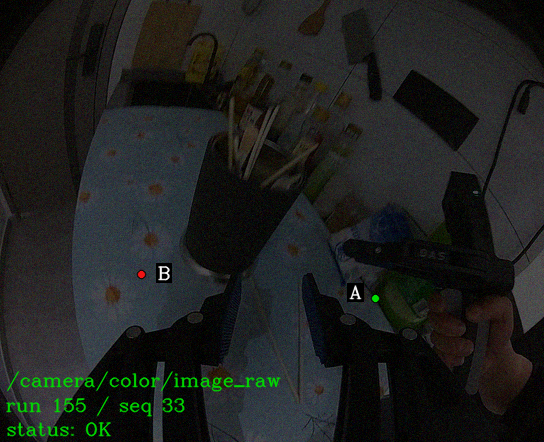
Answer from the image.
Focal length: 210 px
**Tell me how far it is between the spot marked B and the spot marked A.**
The distance is about 41.5 cm.

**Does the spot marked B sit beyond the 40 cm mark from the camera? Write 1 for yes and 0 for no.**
0

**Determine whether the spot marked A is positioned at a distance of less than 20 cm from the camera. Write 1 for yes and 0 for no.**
0

